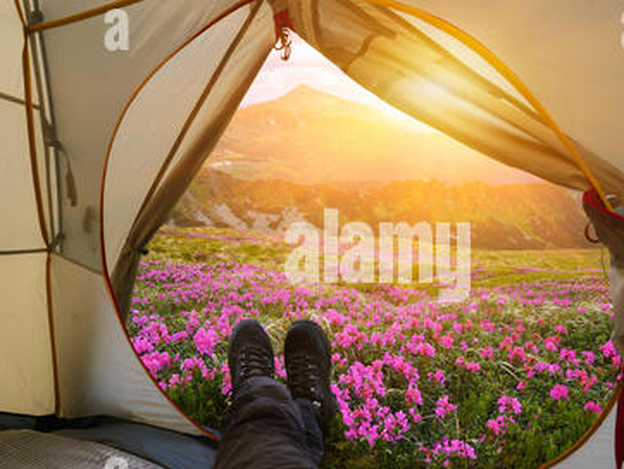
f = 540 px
Operator: In this image, is the hiking boot at (311, 368) narrower than 0.2 metres? Answer in JSON.
Robot: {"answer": true}
Operator: What's the biggest dimension of the hiking boot at (311, 368), in m? Answer in JSON.
Robot: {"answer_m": 0.27}
Operator: Please report the distance between the lens and the hiking boot at (311, 368). Answer in m. Answer in JSON.
Robot: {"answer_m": 1.28}
